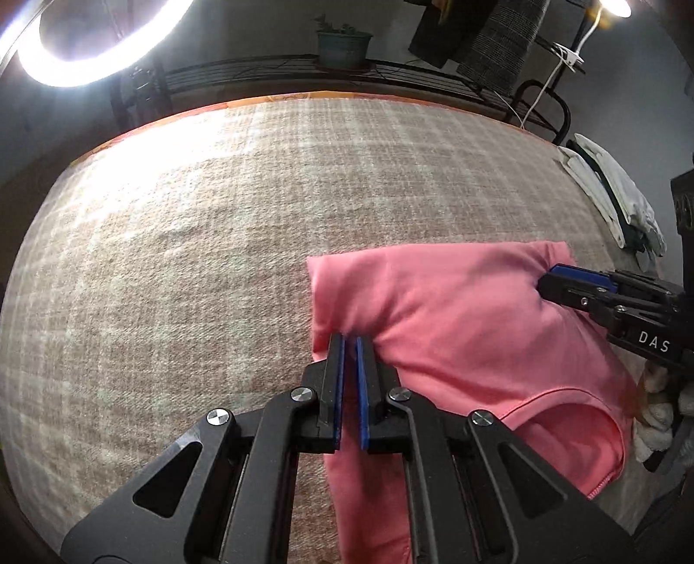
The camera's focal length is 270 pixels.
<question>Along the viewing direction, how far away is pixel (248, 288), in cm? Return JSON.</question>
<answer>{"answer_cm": 14.1}</answer>
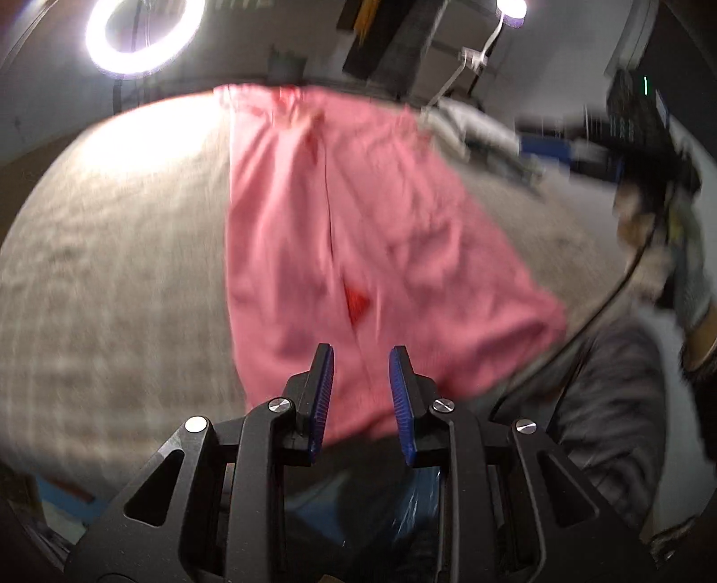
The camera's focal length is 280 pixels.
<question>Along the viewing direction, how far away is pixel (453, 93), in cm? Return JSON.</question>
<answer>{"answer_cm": 109.6}</answer>
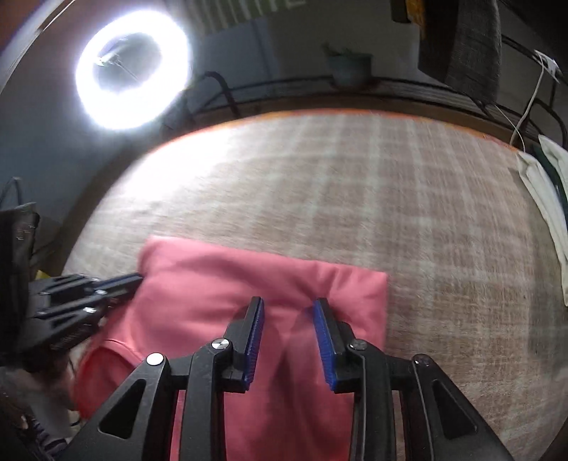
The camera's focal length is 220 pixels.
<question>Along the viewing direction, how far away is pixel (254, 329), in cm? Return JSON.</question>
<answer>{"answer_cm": 8.7}</answer>
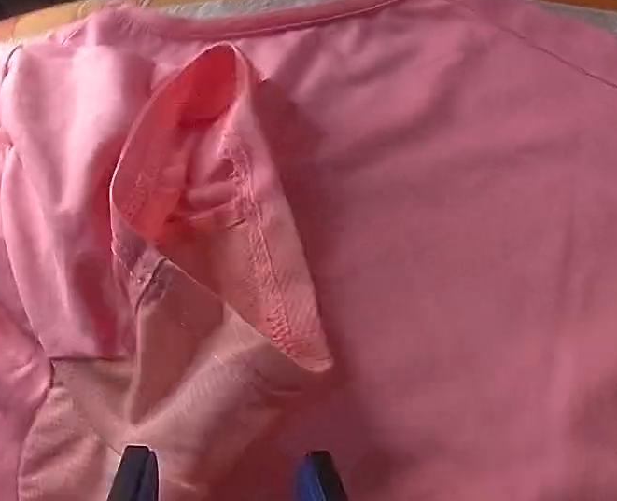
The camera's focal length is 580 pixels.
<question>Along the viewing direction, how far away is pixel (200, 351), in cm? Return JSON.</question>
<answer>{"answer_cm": 13.9}</answer>
